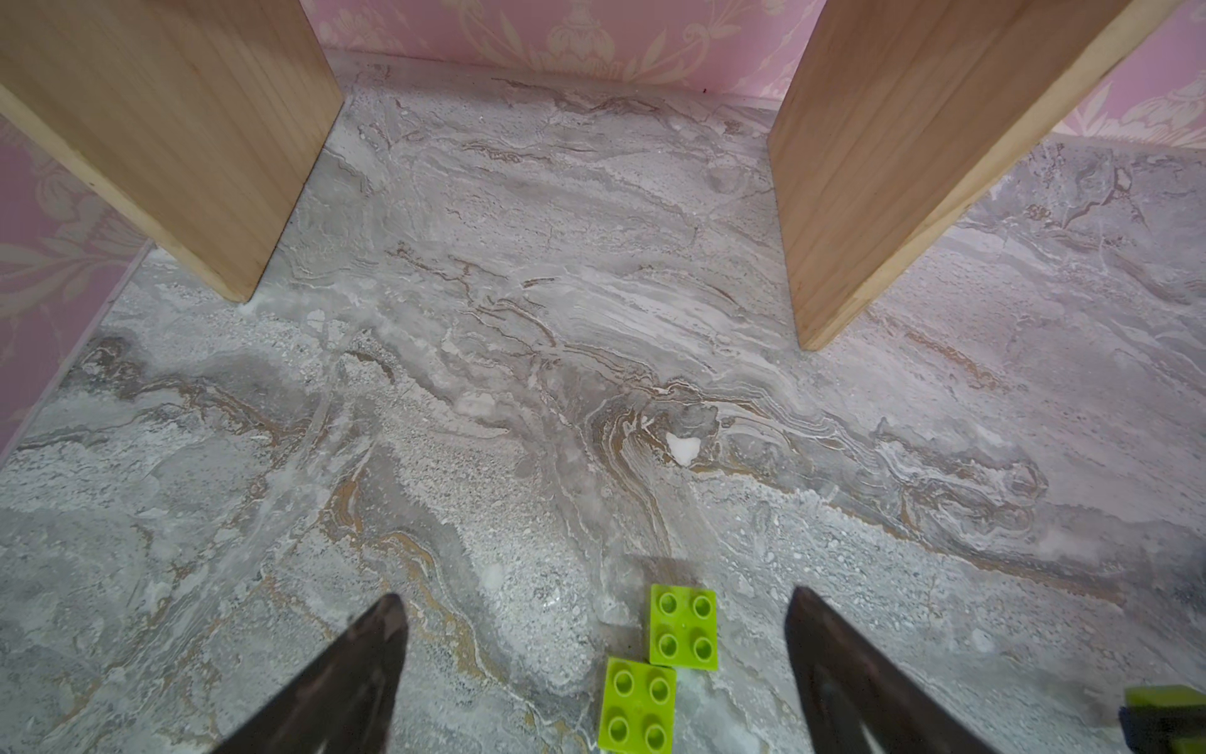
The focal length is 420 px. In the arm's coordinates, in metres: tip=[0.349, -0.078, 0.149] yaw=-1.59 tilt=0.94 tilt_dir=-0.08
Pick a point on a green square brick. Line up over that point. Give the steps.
Green square brick: pixel (638, 692)
Going straight down, the gripper lands at: (578, 604)
Gap right in the picture ≈ 0.027 m
Gap up in the picture ≈ -0.032 m
Picture right, in the arm's axes = (cos(yaw), sin(yaw)) = (cos(-1.59), sin(-1.59)) = (-0.019, -1.000)
Picture up, in the arm's axes = (-sin(yaw), cos(yaw)) = (1.000, -0.019)
Move = gap right × picture right + gap up × picture up = 0.027 × (-0.019, -1.000) + (-0.032) × (1.000, -0.019) = (-0.033, -0.026) m
Target = tip + move = (0.349, -0.078) + (-0.033, -0.026) = (0.316, -0.104) m
Distance to move = √((-0.033)² + (-0.026)²) = 0.042 m
Lined up before moving (within 0.02 m)? 0.042 ≥ 0.02, so no
